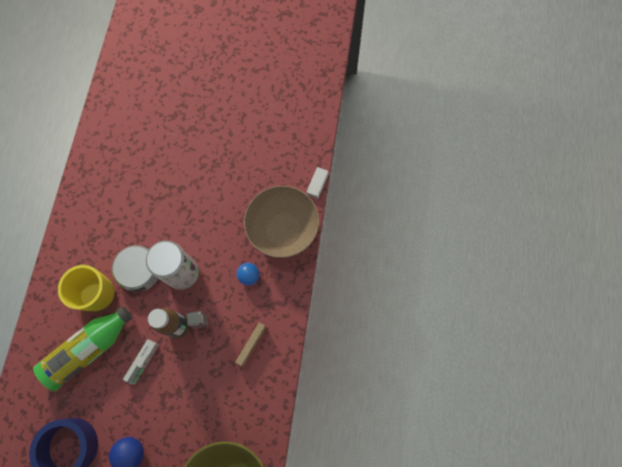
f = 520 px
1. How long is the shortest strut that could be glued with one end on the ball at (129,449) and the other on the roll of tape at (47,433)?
Approximately 3.4 centimeters.
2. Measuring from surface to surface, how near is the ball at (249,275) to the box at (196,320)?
Approximately 8.6 centimeters.
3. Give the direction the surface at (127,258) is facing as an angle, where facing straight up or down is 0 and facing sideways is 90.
Approximately 0°.
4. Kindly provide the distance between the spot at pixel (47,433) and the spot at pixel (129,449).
Approximately 15.4 centimeters.
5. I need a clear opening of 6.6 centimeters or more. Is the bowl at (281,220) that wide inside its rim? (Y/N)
Y.
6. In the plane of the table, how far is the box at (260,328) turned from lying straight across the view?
Approximately 60°.
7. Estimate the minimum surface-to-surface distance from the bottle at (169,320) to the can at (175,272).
Approximately 4.7 centimeters.
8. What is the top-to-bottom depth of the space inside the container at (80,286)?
Approximately 7.0 centimeters.
